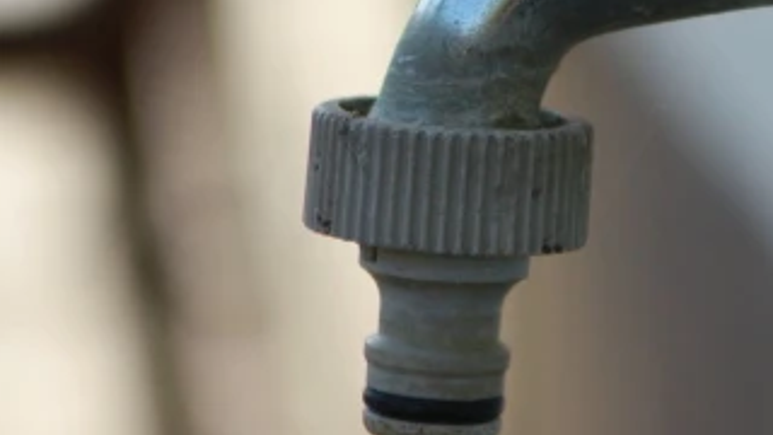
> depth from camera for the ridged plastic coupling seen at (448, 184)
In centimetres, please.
43.3 cm
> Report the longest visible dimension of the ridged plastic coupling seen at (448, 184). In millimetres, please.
33 mm
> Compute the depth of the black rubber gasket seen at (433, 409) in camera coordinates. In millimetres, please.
444 mm
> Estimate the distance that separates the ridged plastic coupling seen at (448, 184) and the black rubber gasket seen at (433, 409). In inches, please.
1.2 in
